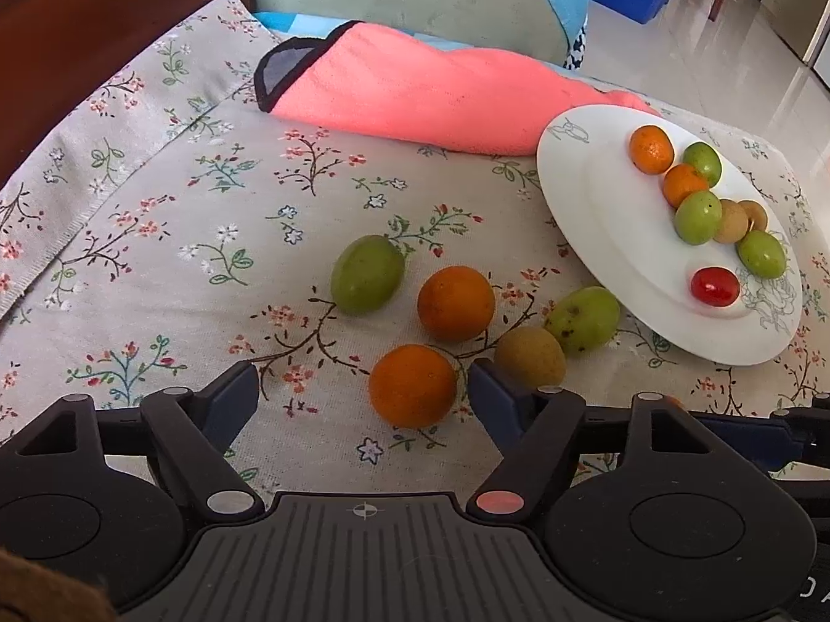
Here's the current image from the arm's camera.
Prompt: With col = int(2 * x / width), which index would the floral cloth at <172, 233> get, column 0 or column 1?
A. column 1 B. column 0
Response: B.

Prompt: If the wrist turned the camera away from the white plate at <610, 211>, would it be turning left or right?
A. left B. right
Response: A.

